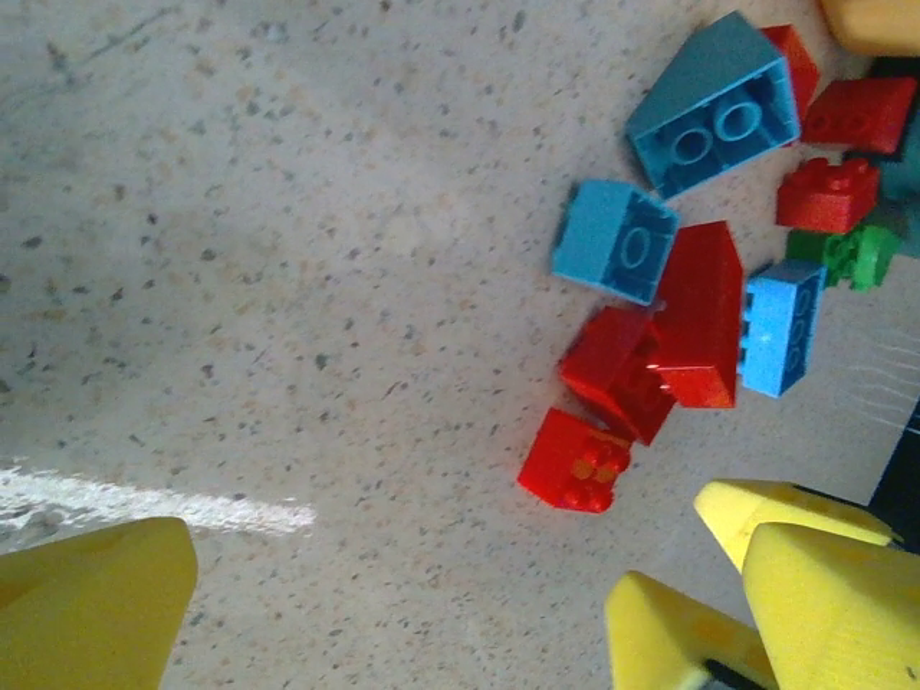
The distance separating the long red plastic brick at pixel (697, 316) from the fingertips is 138 millimetres.
Along the gripper's pointing direction, the small blue studded plastic brick at pixel (784, 293) lies ahead of the fingertips by 181 millimetres.
Horizontally, the small blue studded plastic brick at pixel (784, 293) is offset from the gripper to the right.
